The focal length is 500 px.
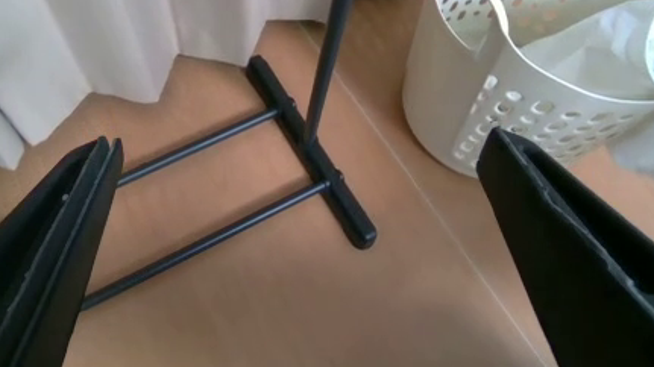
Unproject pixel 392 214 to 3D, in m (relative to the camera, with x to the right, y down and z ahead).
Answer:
(0.105, 0.053, 0.867)

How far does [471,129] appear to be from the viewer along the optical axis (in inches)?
30.17

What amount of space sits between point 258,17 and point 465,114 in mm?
417

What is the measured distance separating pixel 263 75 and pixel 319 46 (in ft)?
0.51

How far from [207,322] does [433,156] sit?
1.599 ft

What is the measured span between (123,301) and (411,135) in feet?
1.89

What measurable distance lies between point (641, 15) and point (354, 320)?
0.56m

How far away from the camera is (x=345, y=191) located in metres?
0.84

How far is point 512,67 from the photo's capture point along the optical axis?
616 mm

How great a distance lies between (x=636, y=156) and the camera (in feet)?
2.42

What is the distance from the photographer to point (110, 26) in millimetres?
685

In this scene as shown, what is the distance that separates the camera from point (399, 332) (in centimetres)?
78.5

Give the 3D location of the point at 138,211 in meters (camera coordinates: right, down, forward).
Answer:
(-0.319, 0.048, 0.806)

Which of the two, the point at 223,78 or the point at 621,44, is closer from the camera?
the point at 621,44

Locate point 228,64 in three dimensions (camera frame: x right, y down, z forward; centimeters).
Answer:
(-19.6, -23.3, 95.2)

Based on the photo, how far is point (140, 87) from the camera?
83.0 centimetres

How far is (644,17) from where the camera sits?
672 mm

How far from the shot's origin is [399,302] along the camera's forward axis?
806mm

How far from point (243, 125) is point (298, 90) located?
0.14 metres
